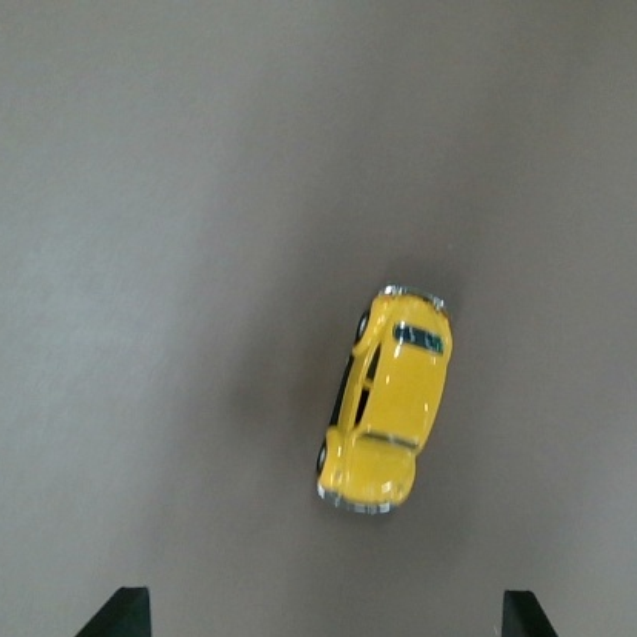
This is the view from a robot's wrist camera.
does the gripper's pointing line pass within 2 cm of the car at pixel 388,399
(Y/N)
N
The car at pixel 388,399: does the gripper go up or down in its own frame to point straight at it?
up
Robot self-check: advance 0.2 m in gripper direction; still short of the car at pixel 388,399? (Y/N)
N
